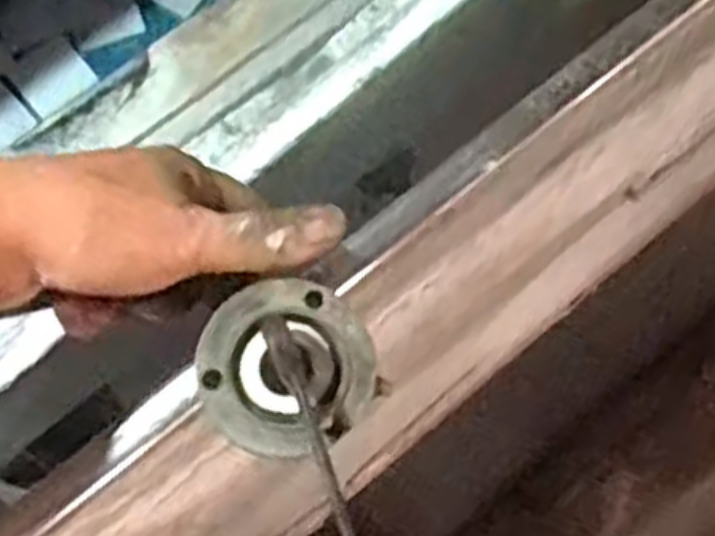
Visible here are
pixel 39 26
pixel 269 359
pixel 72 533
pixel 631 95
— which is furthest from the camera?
pixel 39 26

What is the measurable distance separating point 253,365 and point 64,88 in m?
0.364

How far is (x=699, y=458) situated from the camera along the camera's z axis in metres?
1.158

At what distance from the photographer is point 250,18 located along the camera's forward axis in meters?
0.703

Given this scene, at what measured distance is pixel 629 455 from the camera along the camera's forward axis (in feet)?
3.761

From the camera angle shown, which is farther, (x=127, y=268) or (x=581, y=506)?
(x=581, y=506)

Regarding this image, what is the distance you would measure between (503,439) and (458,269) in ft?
2.325

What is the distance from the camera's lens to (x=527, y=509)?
46.22 inches

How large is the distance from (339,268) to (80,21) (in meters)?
0.345

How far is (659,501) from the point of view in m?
1.170

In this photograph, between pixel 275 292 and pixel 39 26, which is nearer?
pixel 275 292

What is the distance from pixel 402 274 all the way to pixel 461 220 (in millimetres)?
38

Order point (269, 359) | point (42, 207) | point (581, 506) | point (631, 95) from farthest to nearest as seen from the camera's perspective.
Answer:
point (581, 506) → point (631, 95) → point (269, 359) → point (42, 207)

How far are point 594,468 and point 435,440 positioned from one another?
19.3cm

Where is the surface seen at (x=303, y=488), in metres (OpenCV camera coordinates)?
(-0.039, 0.159, 0.750)

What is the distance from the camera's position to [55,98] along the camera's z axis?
683mm

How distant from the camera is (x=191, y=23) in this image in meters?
0.701

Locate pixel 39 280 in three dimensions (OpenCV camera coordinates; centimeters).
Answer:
(-11.0, 0.4, 36.5)

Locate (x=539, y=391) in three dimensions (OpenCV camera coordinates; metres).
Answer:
(0.215, 0.145, 1.217)

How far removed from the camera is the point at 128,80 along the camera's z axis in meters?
0.689

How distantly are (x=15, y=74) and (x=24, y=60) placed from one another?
0.012m

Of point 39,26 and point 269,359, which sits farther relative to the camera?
point 39,26

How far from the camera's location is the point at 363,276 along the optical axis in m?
0.445
